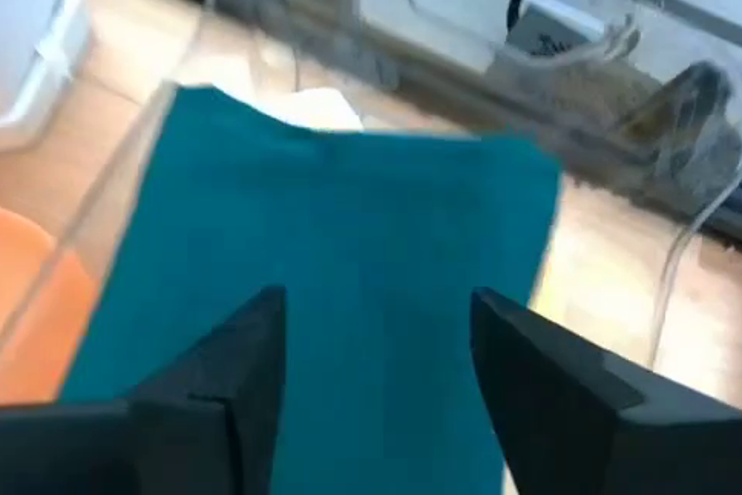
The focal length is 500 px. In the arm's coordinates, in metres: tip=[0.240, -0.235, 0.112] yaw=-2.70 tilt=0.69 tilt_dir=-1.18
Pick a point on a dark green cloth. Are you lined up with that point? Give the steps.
Dark green cloth: at (334, 281)
Going straight down, the gripper lands at: (359, 335)
Error right in the image ≈ -0.008 m
Error up in the image ≈ 0.019 m
Image right, in the arm's axes = (cos(yaw), sin(yaw)) = (cos(-2.70), sin(-2.70)) = (-0.904, -0.427)
Image up, in the arm's axes = (-sin(yaw), cos(yaw)) = (0.427, -0.904)
Move = error right × image right + error up × image up = -0.008 × (-0.904, -0.427) + 0.019 × (0.427, -0.904) = (0.015, -0.014) m
Goal = tip + move = (0.240, -0.235) + (0.015, -0.014) = (0.255, -0.249) m
Distance to move = √(0.015² + (-0.014)²) = 0.021 m
Lined up (within 0.02 m)? 0.021 ≥ 0.02, so no
